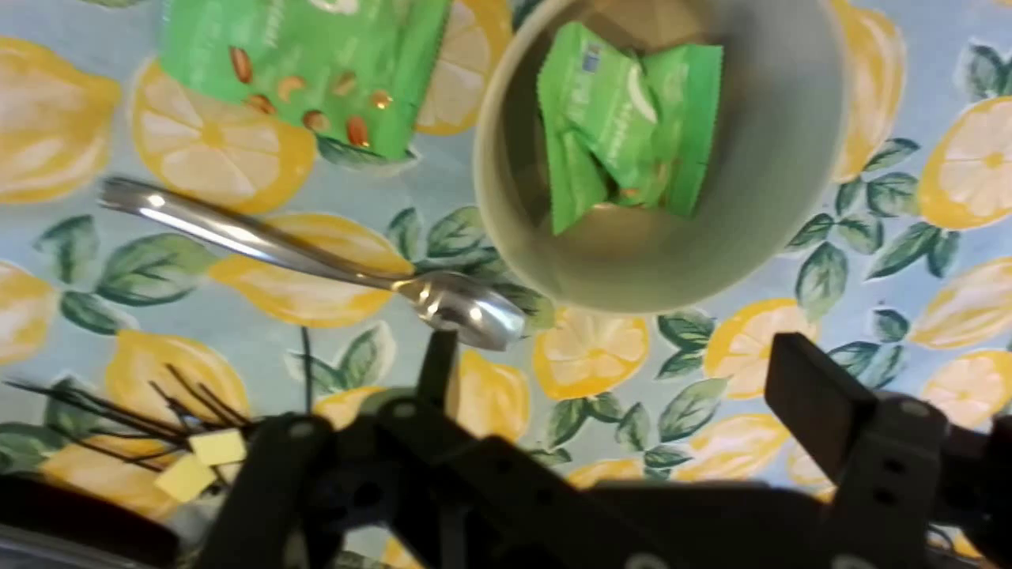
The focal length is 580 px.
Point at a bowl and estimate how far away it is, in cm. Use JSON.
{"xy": [637, 261], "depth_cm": 27.6}
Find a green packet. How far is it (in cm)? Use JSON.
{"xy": [325, 62], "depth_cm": 23.2}
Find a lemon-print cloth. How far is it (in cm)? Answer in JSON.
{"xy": [623, 393], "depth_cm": 36.6}
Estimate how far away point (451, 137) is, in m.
0.269
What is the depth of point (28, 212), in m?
0.260
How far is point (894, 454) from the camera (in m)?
0.094
